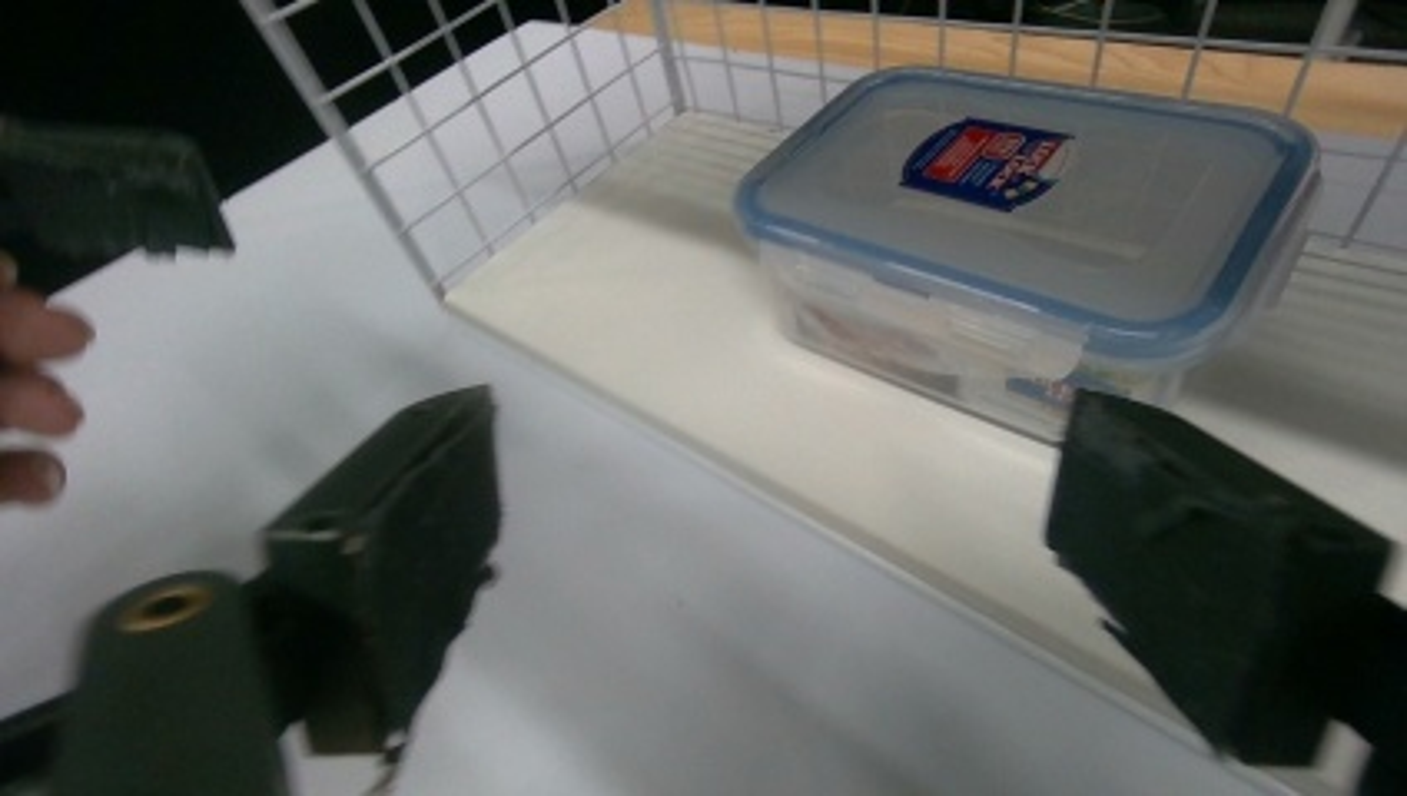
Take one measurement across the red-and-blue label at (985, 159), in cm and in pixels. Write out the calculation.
Actual size ≈ 3.6 cm
Endpoints: (923, 144), (1055, 177)
Size in pixels = √((1055 − 923)² + (177 − 144)²) = 136 px
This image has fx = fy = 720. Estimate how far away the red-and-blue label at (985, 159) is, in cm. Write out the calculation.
Distance = focal length × actual size / size in pixels = 720 × 3.6 / 136 = 19.1 cm
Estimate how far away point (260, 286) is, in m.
0.357
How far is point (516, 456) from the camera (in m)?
0.244
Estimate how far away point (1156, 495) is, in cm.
7.2
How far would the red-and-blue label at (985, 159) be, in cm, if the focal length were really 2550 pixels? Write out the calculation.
Distance = focal length × actual size / size in pixels = 2550 × 3.6 / 136 = 67.5 cm
